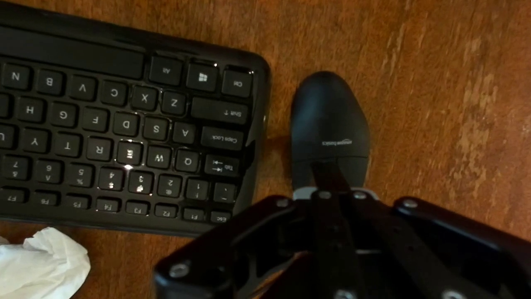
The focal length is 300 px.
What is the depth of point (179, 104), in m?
0.20
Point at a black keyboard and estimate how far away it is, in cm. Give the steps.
Position in the image: (120, 124)
Edges: (118, 228), (136, 30)
Size in the image = √((136 - 118)² + (228 - 30)²) = 199 px
True size ≈ 13.4 cm
Distance from the camera = focal length × true size / size in the image = 300 × 13.4 / 199 = 20.2 cm
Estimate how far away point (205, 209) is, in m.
0.22
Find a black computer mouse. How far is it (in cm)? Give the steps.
Position in the image: (329, 116)
Edges: (291, 132), (369, 129)
Size in the image = √((369 - 291)² + (132 - 129)²) = 78 px
True size ≈ 5.8 cm
Distance from the camera = focal length × true size / size in the image = 300 × 5.8 / 78 = 22.3 cm
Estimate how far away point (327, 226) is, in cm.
9.9
